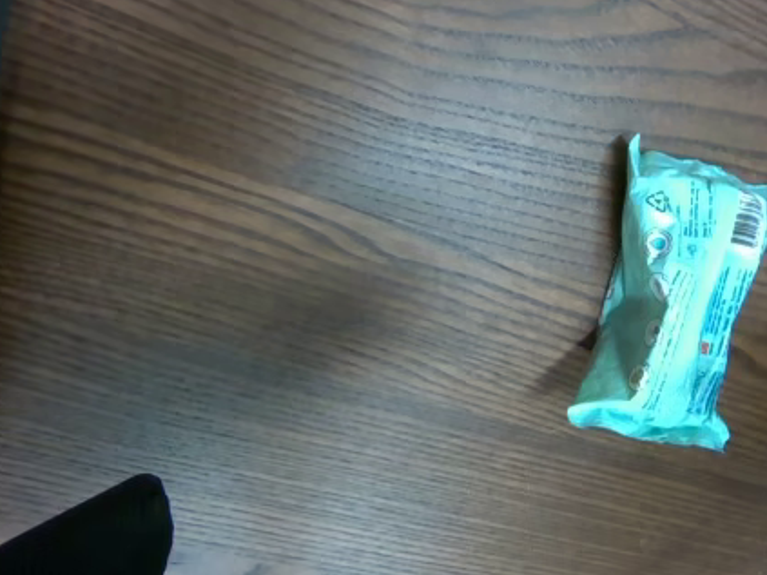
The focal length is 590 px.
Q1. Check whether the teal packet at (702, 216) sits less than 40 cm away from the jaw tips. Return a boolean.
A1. true

